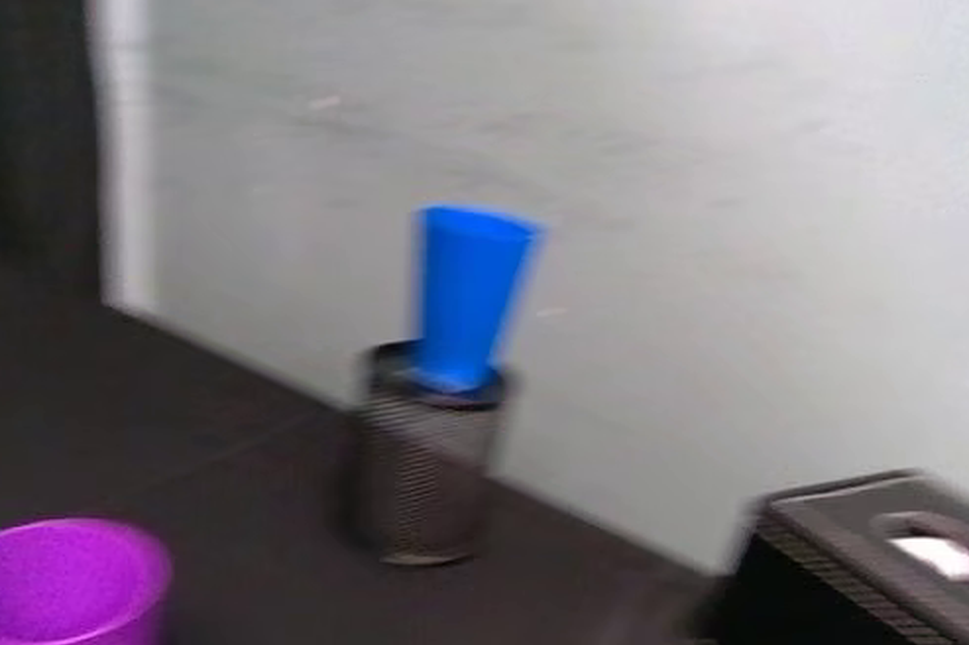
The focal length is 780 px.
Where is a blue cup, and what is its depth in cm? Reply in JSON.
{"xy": [474, 250], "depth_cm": 37.1}
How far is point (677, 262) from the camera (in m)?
0.68
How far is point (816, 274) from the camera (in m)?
0.62
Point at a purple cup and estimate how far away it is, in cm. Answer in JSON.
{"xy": [38, 618], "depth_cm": 27.3}
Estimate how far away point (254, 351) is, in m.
1.02
